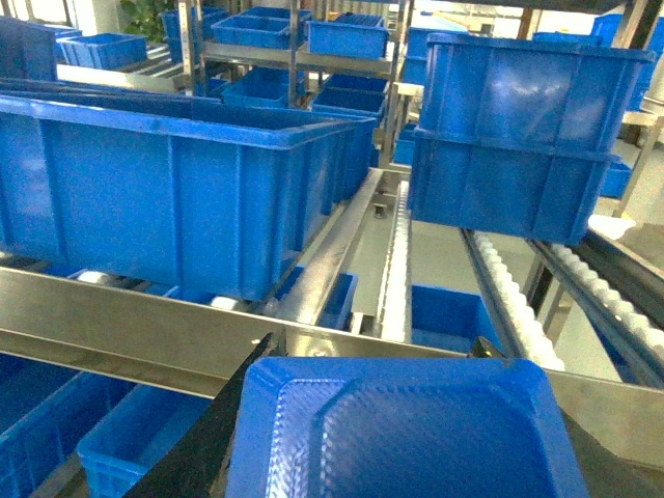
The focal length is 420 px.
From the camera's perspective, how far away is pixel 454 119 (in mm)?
744

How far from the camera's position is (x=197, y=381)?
39.6 centimetres

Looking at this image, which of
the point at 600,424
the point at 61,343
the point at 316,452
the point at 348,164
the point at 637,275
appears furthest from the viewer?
the point at 348,164

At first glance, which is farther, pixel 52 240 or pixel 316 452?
pixel 52 240

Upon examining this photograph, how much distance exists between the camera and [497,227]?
2.586 feet

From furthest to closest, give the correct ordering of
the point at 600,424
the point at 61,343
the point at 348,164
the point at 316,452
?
the point at 348,164 > the point at 61,343 > the point at 600,424 > the point at 316,452

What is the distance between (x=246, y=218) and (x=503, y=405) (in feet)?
1.16

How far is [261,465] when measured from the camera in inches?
2.41

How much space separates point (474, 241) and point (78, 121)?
64.1cm

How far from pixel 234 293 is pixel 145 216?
114mm

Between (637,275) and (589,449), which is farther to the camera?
(637,275)

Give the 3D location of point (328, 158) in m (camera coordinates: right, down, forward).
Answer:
(-0.018, -0.150, 0.622)

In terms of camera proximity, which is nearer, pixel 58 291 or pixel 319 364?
pixel 319 364

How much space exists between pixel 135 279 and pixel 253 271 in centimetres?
14.2

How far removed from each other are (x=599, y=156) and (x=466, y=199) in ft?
0.74

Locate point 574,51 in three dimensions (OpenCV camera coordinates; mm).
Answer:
(369, -330, 658)

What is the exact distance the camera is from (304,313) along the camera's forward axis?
1.301 feet

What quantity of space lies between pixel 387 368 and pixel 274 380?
19mm

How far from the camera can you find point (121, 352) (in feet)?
1.30

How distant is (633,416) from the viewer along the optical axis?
0.34 metres

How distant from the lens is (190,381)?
0.40m

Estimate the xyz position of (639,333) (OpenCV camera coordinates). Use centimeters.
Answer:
(35.2, 8.7, 49.1)

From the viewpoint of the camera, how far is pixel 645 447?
347mm
